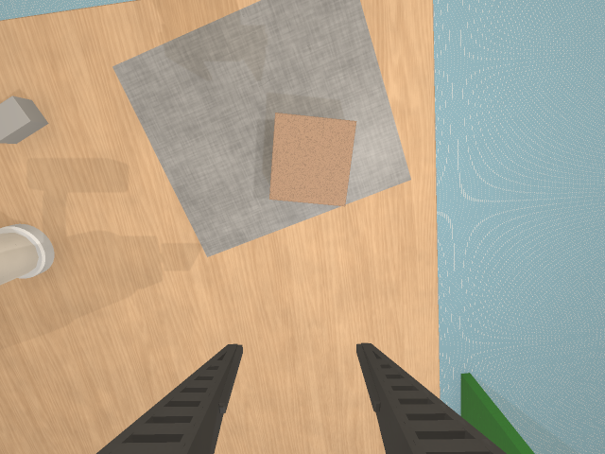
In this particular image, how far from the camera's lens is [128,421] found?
55.9 cm

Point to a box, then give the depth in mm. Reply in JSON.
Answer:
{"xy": [311, 159], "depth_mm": 368}

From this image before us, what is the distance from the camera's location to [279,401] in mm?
554

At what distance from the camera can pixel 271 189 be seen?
1.234 ft

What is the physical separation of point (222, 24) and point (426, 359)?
66.5 centimetres

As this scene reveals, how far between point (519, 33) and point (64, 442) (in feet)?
6.381

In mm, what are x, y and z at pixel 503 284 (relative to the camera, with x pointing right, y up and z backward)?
(1026, -292, -1418)

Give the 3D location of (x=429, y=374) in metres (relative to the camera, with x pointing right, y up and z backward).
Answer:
(0.249, -0.288, -0.544)

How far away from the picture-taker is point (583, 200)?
1.320 meters

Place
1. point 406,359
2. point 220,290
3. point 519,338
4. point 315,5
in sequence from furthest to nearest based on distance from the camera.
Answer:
point 519,338 > point 406,359 > point 220,290 > point 315,5

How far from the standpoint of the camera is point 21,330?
0.506m

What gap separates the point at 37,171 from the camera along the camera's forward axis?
44.0cm

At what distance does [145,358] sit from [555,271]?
1.809 metres

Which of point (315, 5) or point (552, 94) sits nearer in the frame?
point (315, 5)

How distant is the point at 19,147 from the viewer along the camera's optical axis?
43.0 cm

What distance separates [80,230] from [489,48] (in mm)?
1537

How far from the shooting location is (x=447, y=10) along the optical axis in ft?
3.683

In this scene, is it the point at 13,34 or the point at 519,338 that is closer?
the point at 13,34
